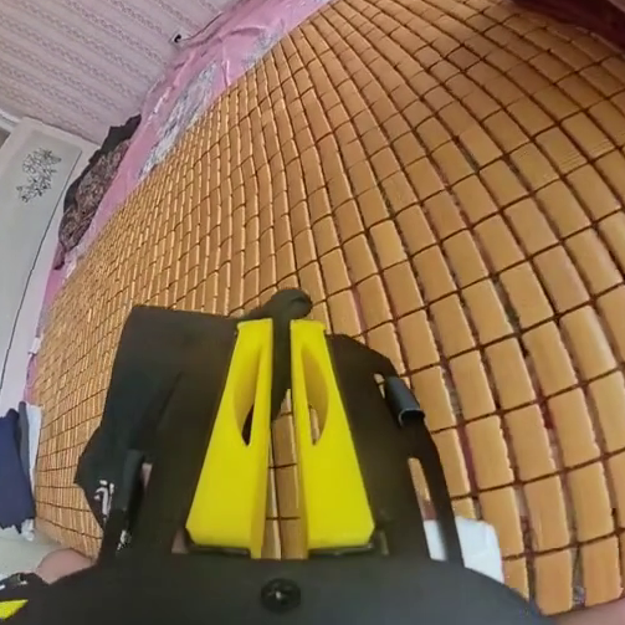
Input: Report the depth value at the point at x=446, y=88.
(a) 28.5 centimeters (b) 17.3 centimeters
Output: a
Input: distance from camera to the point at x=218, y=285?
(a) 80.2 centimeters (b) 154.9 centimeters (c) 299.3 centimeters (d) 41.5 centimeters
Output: d
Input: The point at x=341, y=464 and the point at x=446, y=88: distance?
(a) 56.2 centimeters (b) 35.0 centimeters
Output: b
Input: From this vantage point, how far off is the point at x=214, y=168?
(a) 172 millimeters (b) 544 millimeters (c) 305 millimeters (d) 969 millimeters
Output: b
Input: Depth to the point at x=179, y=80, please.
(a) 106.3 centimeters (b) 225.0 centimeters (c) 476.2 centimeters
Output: a
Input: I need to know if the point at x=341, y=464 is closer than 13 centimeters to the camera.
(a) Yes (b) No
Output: a
